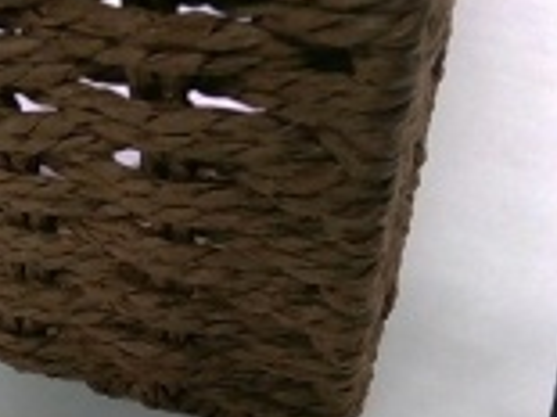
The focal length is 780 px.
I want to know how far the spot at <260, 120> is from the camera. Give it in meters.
0.093 meters
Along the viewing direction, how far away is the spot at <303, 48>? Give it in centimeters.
8.5 centimeters
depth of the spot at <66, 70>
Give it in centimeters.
9.6 centimeters
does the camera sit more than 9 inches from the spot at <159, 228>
no
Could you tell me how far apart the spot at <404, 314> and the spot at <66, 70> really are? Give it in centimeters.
9.0 centimeters
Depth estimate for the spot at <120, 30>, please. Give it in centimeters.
8.7 centimeters
